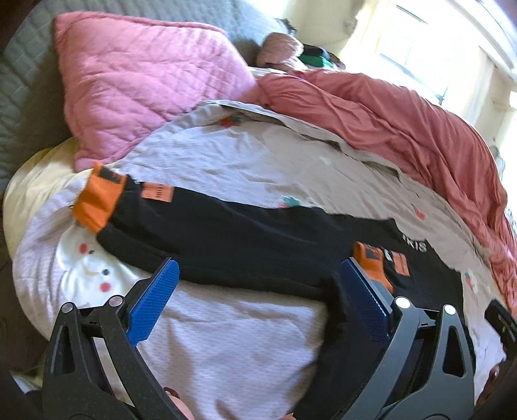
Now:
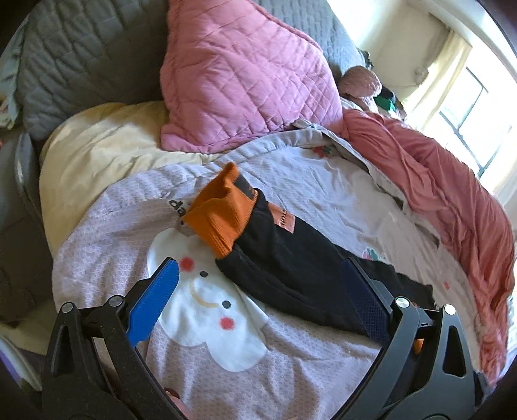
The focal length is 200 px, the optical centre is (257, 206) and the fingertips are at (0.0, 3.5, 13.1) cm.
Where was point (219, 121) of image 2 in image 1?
[113, 132]
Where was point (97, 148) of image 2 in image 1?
[30, 188]
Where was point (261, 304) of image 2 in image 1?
[135, 269]
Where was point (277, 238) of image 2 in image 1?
[145, 208]
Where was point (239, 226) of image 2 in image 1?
[107, 207]
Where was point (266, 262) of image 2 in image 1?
[135, 231]
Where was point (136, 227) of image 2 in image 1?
[51, 232]
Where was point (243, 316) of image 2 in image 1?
[118, 280]
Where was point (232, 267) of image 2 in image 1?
[104, 240]
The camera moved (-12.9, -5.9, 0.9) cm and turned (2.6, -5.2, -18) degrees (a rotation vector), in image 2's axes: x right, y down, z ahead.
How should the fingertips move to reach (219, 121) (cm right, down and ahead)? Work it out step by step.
Match in image 1: (113, 132)
Lens distortion: too large to triangulate
Depth by eye ≈ 30.3 cm
Right of the camera ≈ -6.3 cm
Down from the camera ≈ -14.0 cm
Offset = (right, down, depth) - fingertips = (-6.3, -14.0, 30.3) - (0.0, 3.5, 13.1) = (-6.3, -17.5, 17.2) cm
Between the fingers? no
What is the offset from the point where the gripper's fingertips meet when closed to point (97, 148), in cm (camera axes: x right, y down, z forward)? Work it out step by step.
Match in image 1: (30, 188)
Lens distortion: too large to triangulate
Depth by eye ≈ 18.1 cm
Right of the camera ≈ -20.0 cm
Down from the camera ≈ -7.3 cm
Offset = (right, down, depth) - fingertips = (-20.0, -7.3, 18.1) - (0.0, 3.5, 13.1) = (-20.0, -10.8, 5.0) cm
Between the fingers? no
